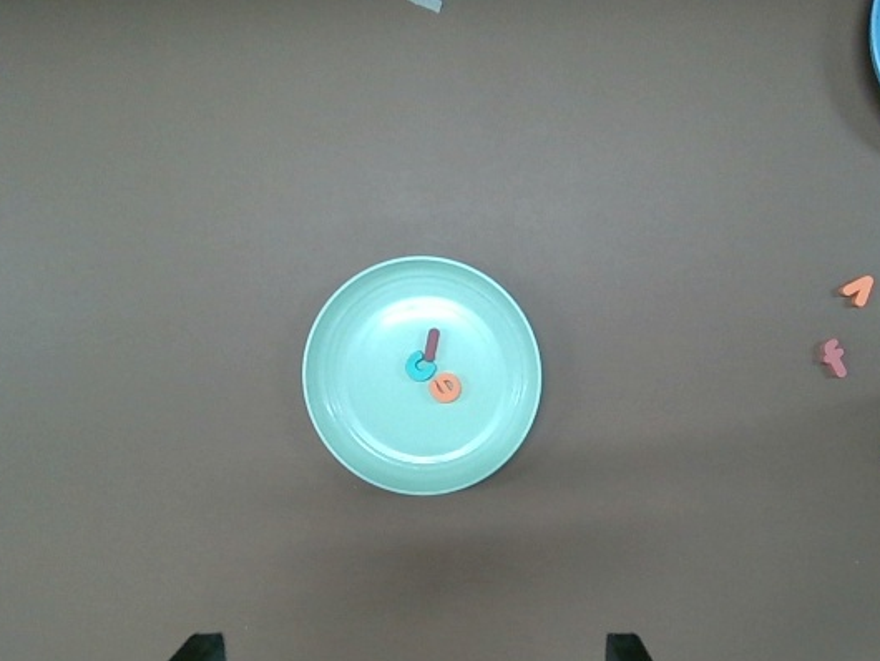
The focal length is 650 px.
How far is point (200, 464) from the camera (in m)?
0.569
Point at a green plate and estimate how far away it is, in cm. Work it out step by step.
Pixel: (359, 422)
Edge pixels: (303, 376), (542, 376)
Span in the image = 542 - 303 = 239 px
True span ≈ 19.7 cm
Depth = focal length × true span / span in the image = 650 × 19.7 / 239 = 53.6 cm
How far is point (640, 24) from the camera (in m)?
0.516
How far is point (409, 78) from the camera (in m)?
0.526
